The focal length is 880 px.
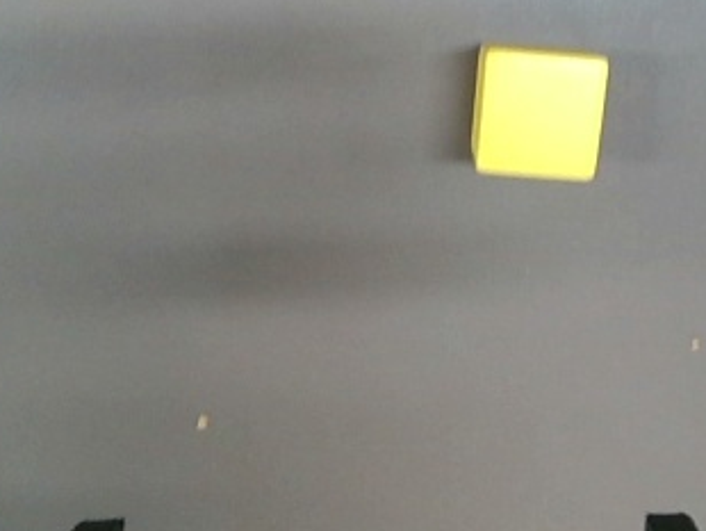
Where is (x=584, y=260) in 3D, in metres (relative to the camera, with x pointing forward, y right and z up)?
(0.408, 0.109, 0.002)

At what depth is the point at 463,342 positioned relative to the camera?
0.43 metres

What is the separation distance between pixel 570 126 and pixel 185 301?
20.1 centimetres

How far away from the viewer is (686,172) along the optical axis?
39.1 cm

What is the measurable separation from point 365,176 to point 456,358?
0.10m

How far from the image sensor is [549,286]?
16.28 inches

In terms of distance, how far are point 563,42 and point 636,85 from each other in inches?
1.52

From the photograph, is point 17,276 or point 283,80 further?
point 17,276

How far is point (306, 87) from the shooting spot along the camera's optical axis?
39.6cm

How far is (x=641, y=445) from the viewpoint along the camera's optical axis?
0.43 metres

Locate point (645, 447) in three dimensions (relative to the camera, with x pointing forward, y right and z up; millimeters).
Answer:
(434, 146, -91)

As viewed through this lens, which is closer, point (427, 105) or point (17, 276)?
point (427, 105)

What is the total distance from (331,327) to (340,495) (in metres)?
0.09

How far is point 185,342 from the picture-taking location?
0.44 metres

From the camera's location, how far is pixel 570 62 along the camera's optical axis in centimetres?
34.0

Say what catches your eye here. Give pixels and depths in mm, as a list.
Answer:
- block (543, 112): 347 mm

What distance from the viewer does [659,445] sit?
17.03 inches

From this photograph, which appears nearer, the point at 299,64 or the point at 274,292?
the point at 299,64
